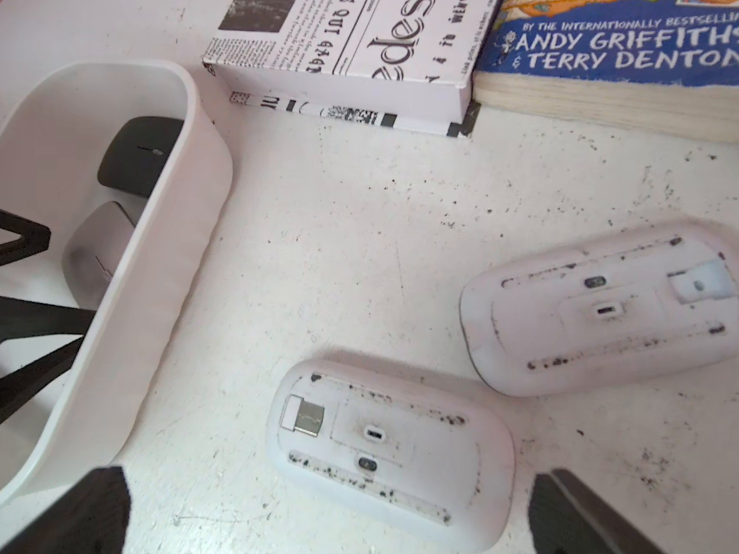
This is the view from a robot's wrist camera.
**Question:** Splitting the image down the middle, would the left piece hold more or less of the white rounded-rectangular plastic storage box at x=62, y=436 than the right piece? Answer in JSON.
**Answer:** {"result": "more"}

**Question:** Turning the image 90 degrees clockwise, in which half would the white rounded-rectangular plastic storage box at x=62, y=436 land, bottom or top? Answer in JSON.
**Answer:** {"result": "top"}

